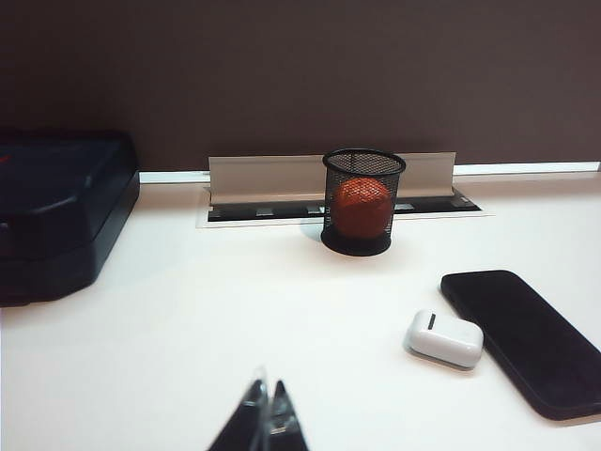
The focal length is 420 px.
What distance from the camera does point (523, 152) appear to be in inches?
27.86

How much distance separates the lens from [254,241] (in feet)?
1.635

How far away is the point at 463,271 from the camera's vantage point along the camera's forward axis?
454mm

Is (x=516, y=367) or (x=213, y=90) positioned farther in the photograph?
(x=213, y=90)

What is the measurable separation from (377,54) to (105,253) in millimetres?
433

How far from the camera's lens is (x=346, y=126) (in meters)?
0.636

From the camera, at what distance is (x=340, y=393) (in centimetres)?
30.4

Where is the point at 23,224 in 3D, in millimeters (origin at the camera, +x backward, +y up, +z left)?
(-353, 2, 235)

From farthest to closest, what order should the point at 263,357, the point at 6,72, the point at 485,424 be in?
the point at 6,72 → the point at 263,357 → the point at 485,424

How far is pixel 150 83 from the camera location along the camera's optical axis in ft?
1.850

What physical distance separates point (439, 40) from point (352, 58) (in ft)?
0.415

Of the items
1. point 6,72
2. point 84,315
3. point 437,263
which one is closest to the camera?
point 84,315

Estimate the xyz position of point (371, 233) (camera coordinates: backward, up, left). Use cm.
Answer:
(-47.2, -0.8, -7.0)

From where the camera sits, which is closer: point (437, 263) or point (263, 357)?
point (263, 357)

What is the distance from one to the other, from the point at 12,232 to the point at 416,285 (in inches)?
14.34

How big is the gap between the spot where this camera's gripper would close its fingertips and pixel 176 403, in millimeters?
230

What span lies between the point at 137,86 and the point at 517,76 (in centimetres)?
54.7

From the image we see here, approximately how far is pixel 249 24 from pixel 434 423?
1.632 feet

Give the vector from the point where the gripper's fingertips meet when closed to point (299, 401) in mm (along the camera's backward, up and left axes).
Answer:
(-201, -83, -3)

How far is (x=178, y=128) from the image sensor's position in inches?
23.54

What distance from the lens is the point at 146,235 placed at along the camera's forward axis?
505 mm

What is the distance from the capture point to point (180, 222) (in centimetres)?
53.9

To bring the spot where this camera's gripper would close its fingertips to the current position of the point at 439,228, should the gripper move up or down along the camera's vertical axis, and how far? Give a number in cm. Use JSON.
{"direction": "up", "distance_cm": 3.5}

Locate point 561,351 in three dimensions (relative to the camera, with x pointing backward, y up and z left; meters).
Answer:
(-0.333, -0.098, -0.196)

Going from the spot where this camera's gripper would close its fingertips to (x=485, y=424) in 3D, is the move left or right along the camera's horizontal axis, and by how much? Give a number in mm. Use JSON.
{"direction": "right", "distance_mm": 126}

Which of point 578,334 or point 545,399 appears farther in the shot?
point 578,334

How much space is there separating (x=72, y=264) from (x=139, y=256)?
0.081 m
